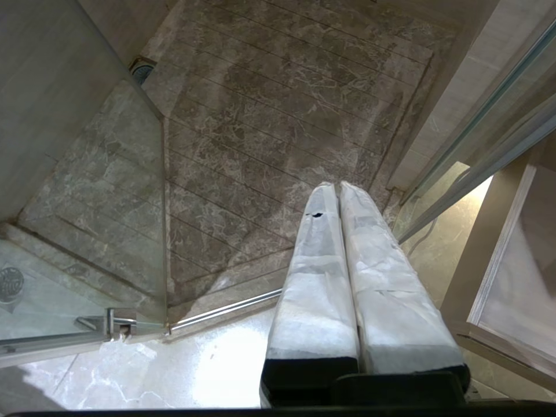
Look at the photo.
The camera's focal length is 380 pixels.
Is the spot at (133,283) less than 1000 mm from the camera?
yes
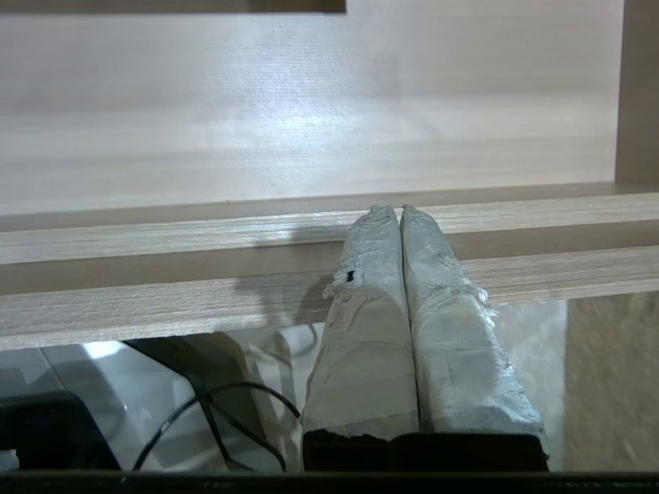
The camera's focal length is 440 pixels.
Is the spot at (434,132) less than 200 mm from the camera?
no
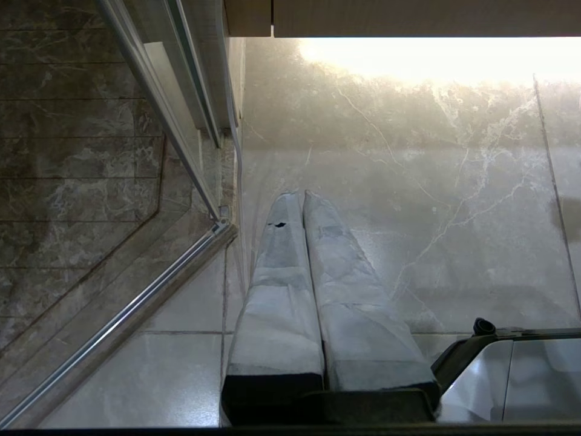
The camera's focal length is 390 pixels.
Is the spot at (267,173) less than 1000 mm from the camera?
yes
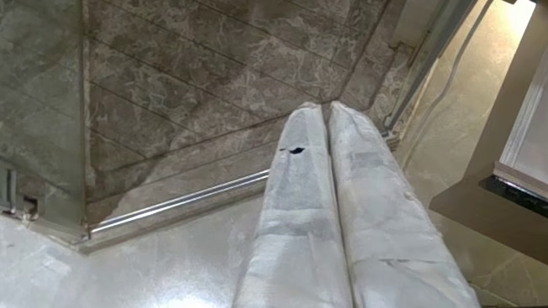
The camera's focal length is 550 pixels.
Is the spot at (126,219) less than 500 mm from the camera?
no
